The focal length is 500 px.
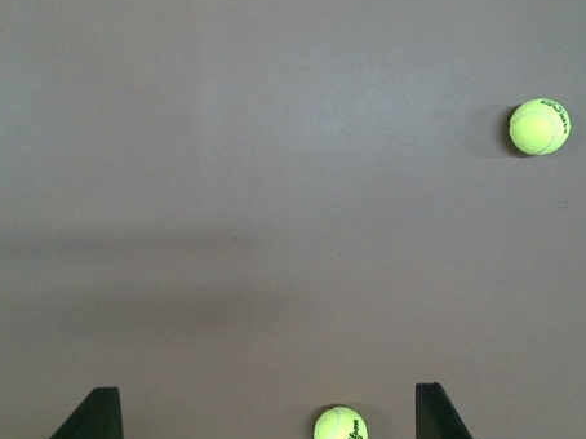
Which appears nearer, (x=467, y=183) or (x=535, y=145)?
(x=535, y=145)

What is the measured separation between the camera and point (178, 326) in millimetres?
646

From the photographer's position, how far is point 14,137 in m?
0.612

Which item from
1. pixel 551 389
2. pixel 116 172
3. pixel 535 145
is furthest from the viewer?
pixel 551 389

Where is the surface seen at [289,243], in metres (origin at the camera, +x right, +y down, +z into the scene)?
(-0.004, 0.030, 0.635)

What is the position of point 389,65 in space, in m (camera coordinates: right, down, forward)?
(0.118, -0.190, 0.608)

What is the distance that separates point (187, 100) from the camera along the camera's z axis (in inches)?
23.99

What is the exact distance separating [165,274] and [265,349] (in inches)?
6.30

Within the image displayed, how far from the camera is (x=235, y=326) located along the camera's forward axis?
0.647m

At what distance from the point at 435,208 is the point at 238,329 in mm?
297

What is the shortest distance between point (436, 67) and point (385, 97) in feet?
0.241

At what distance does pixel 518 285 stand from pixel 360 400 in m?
0.256

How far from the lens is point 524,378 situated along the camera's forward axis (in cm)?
66.4

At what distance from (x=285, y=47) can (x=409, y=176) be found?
0.221 m

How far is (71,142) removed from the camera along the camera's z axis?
614 millimetres

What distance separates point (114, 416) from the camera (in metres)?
0.145

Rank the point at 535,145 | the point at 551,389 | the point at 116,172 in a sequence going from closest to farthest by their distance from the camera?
the point at 535,145, the point at 116,172, the point at 551,389

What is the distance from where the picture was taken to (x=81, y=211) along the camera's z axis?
24.60 inches

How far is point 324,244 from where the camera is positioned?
636 millimetres

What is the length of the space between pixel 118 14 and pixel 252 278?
1.181 feet

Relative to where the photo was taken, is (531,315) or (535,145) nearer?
(535,145)

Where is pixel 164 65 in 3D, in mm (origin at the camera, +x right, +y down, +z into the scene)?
(-156, -187, 604)
